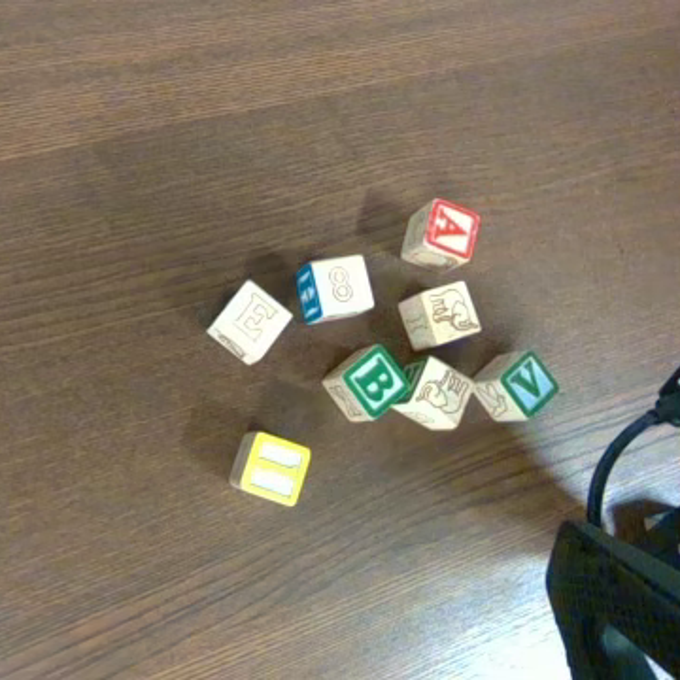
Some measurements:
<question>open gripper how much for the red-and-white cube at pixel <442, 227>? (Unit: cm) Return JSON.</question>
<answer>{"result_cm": 4.0}</answer>
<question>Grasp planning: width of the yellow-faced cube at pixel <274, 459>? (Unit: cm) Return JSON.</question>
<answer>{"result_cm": 3.4}</answer>
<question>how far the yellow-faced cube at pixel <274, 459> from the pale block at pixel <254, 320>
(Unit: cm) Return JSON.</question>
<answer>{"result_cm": 7.2}</answer>
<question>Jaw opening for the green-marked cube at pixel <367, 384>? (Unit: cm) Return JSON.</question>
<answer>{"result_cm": 3.8}</answer>
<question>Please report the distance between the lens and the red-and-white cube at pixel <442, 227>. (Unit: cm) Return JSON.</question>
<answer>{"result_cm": 35.1}</answer>
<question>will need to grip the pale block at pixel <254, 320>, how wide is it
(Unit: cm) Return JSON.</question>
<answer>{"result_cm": 3.0}</answer>
